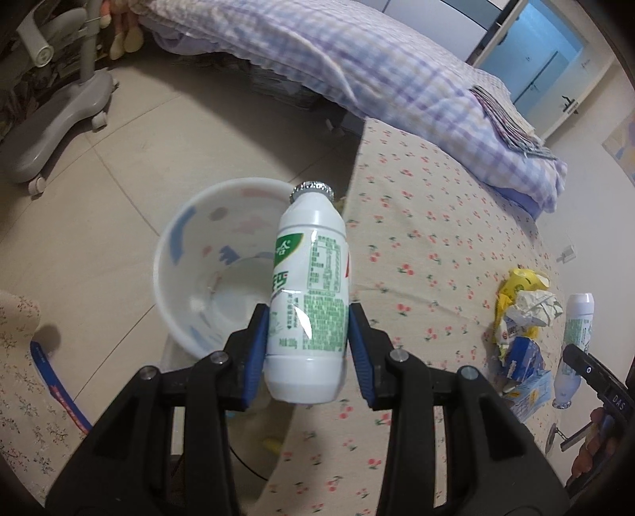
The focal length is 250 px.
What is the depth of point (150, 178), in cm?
53.6
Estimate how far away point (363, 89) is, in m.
0.436
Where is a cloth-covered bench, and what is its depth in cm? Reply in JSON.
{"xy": [417, 222], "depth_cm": 28.0}
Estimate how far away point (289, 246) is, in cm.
11.8
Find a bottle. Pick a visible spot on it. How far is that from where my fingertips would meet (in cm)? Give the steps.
Where the fingertips would meet: at (307, 314), depth ≈ 13.1 cm
Bottle: at (308, 290), depth ≈ 10.8 cm
Ahead = object depth - fingertip depth = 10.8 - 13.1 = -2.3 cm
Right of the fingertips ≈ 0.0 cm
Down from the fingertips ≈ -1.7 cm
Distance = sqrt(ahead^2 + right^2 + down^2) = sqrt((-2.3)^2 + 0.0^2 + (-1.7)^2) = 2.9 cm
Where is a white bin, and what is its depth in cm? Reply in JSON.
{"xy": [222, 274], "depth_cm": 37.0}
